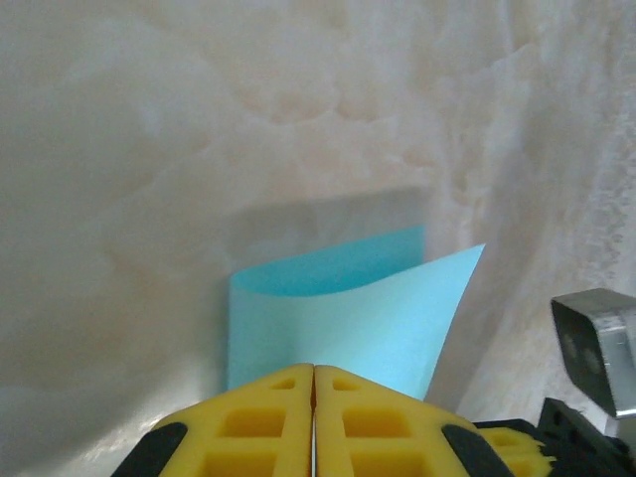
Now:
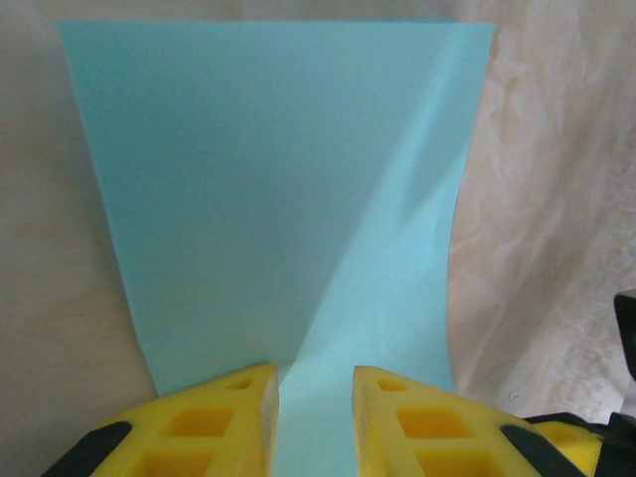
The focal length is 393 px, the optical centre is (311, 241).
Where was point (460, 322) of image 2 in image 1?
[453, 375]
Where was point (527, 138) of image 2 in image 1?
[492, 234]
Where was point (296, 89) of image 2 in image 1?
[344, 251]
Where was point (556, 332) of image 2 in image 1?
[533, 370]
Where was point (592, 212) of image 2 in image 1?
[552, 270]
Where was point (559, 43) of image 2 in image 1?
[510, 164]
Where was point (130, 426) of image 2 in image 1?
on the gripper
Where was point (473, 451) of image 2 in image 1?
on the gripper
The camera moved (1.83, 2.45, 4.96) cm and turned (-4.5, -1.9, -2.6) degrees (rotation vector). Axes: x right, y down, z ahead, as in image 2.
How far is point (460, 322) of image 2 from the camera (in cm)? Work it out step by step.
Match in image 1: (453, 375)
Lens distortion: small
Corrected for the turn = (453, 375) rotated by (4.5, 1.9, 2.6) degrees = (459, 349)
Disparity in y = 349 − 322 = 27 px
Pixels from centre = 349 − 241 = 108 px
Depth = (focal length × move down − pixels from centre × move ahead) ÷ disparity = (393 × 2.45 − 108 × 4.96) ÷ 27 = (962.85 − 535.68) ÷ 27 = 427.17 ÷ 27 = 15.8 cm
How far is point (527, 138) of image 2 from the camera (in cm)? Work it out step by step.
Match in image 1: (492, 234)
Lens distortion: small
Corrected for the turn = (492, 234) rotated by (4.5, 1.9, 2.6) degrees = (510, 211)
Disparity in y = 211 − 138 = 73 px
Pixels from centre = 211 − 241 = -30 px
Depth = (focal length × move down − pixels from centre × move ahead) ÷ disparity = (393 × 2.45 − (-30) × 4.96) ÷ 73 = (962.85 − (-148.8)) ÷ 73 = 1111.65 ÷ 73 = 15.2 cm
